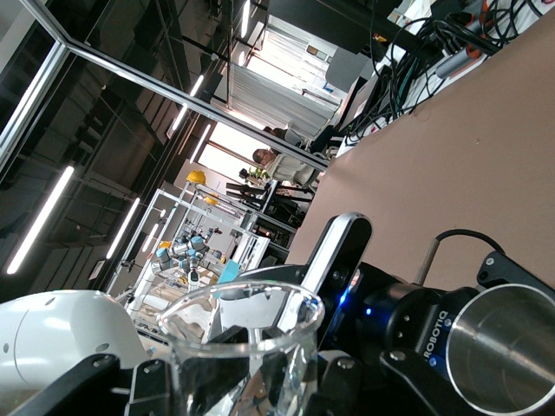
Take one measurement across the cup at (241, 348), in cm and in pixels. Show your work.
Physical span: about 4.4 cm
Opposite edges: (172, 348), (316, 348)
Span in the image = 316 - 172 = 144 px
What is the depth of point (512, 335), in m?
0.135
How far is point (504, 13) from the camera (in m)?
0.574
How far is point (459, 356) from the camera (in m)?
0.145
